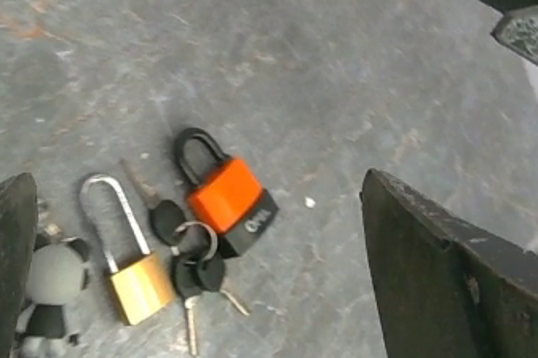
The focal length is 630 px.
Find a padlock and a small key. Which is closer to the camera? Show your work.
Padlock: pixel (142, 288), depth ≈ 30.5 cm
Small key: pixel (209, 272), depth ≈ 33.8 cm
Comparison: 30.5 < 33.8
Closer to the camera: padlock
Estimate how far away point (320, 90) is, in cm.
46.1
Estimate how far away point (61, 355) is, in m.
0.27
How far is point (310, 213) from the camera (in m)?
0.42
